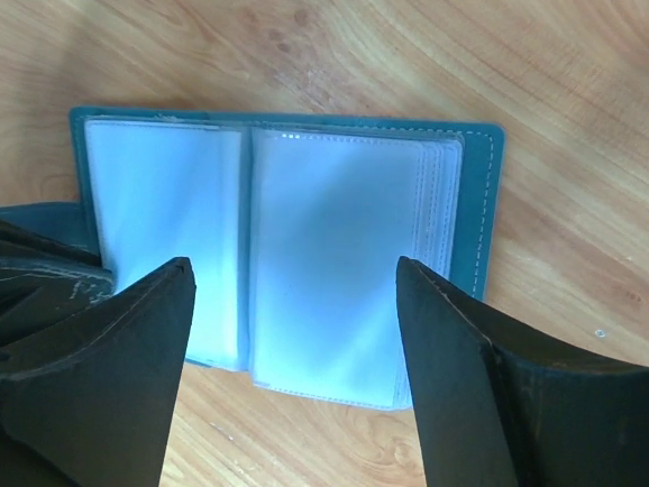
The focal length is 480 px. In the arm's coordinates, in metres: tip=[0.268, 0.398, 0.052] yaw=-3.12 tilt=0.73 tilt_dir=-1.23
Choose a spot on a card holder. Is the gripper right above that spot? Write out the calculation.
Card holder: pixel (293, 200)
Going straight down, the gripper lands at: (295, 253)
Gap right in the image ~ 0.000 m
Gap up in the image ~ 0.019 m
Image right, in the arm's axes = (cos(yaw), sin(yaw)) = (cos(-3.12), sin(-3.12)) = (-1.000, -0.022)
Image up, in the arm's axes = (-sin(yaw), cos(yaw)) = (0.022, -1.000)
Move = gap right * image right + gap up * image up = 0.000 * (-1.000, -0.022) + 0.019 * (0.022, -1.000) = (0.000, -0.019) m
New position = tip + move = (0.268, 0.398) + (0.000, -0.019) = (0.268, 0.379) m
Length of the move = sqrt(0.000**2 + (-0.019)**2) = 0.019 m
Lined up (within 0.02 m)? 0.019 < 0.02, so yes
